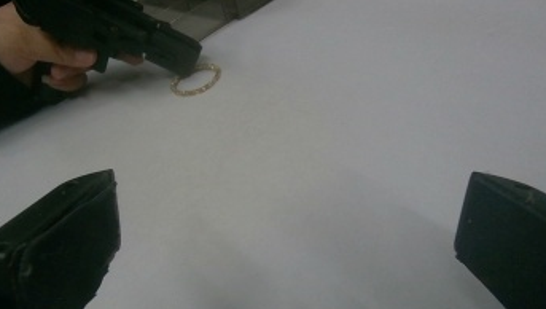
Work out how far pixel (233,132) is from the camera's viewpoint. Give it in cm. It's about 22.4 cm away.
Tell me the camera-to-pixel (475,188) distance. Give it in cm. It's about 8.4 cm away.
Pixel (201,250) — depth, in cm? 16.2 cm.
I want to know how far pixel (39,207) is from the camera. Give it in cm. 6.6 cm, roughly.
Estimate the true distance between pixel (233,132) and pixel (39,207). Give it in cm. Close to 16.1 cm.
